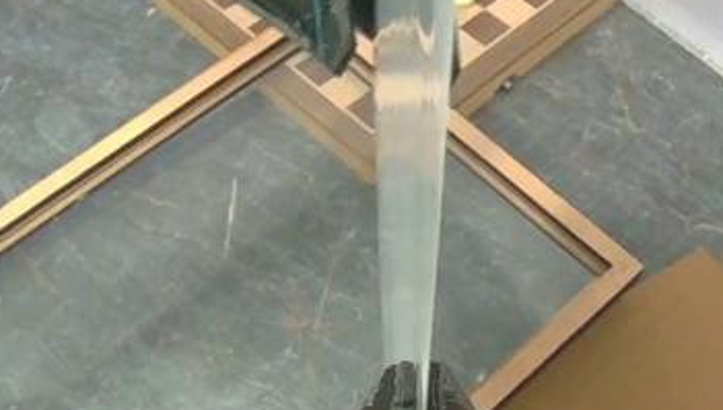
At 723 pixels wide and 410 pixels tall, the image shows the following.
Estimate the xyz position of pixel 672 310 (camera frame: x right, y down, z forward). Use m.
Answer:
(0.213, 0.072, 0.591)

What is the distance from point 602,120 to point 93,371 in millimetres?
420

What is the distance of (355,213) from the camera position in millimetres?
656

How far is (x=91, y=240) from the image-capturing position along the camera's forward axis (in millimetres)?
653

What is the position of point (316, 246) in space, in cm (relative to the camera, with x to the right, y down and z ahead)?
(-3.1, 3.0, 64.0)

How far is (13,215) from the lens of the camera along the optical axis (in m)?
0.630

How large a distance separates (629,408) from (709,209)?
179 mm

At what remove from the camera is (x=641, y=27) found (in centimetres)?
75.5

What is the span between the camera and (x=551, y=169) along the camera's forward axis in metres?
0.672

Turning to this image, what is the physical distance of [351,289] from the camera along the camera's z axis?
0.619 m

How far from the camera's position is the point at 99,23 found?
0.784 meters

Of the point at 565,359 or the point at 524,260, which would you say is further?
the point at 524,260

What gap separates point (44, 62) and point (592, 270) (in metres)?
0.476

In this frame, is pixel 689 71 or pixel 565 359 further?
pixel 689 71

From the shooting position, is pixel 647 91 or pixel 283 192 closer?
pixel 283 192

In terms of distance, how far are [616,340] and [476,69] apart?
245 millimetres

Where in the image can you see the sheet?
[423,87]

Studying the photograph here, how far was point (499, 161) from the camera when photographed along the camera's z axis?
625 mm
